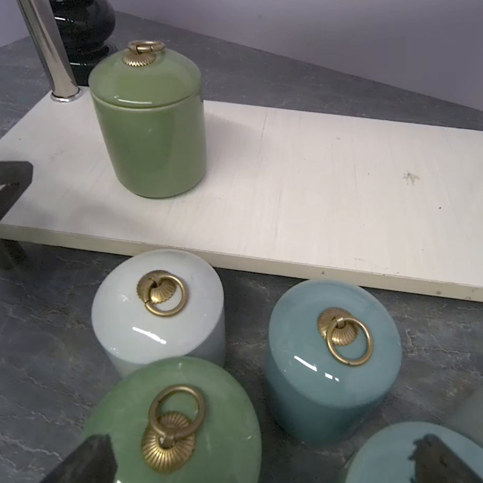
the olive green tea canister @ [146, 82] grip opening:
2.8 inches.
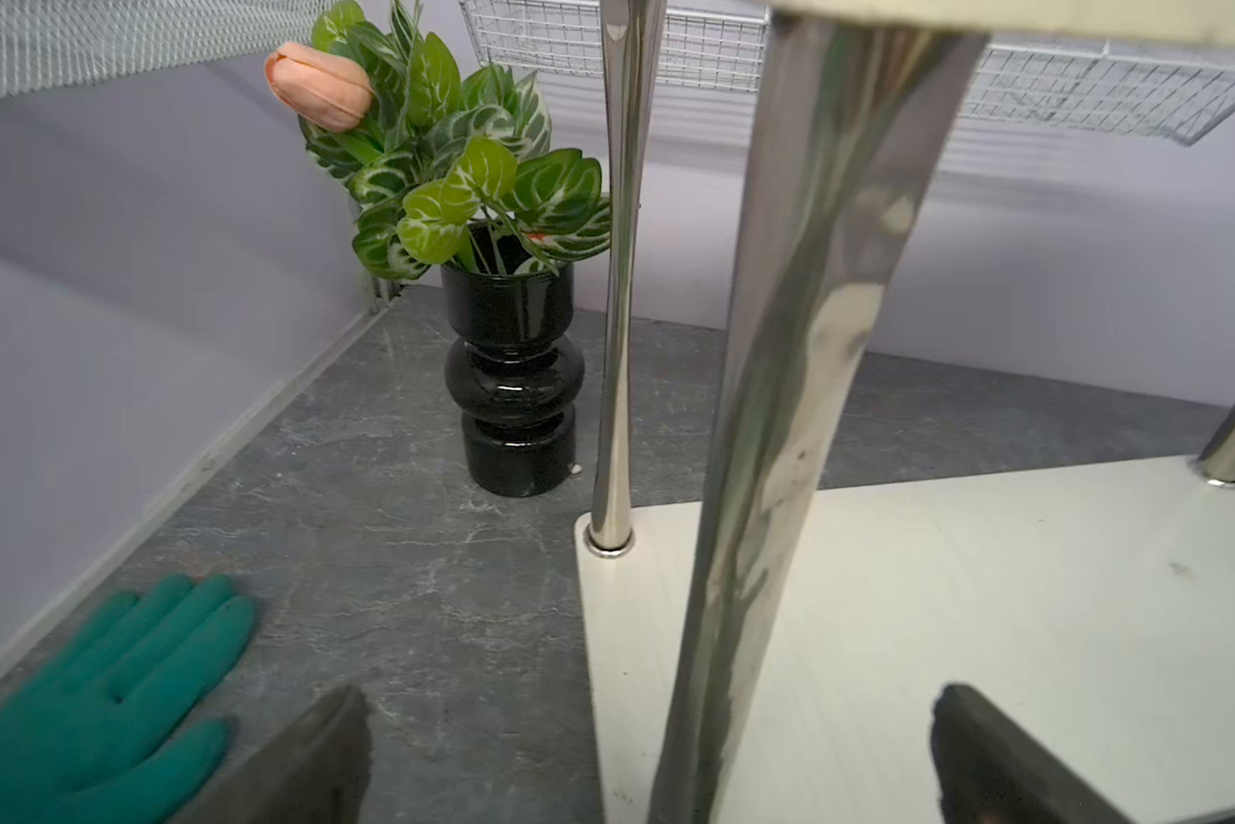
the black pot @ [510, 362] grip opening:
3.8 inches.
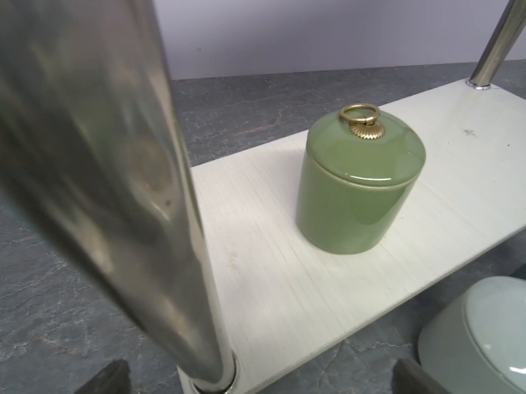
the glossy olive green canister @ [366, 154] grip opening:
2.7 inches.
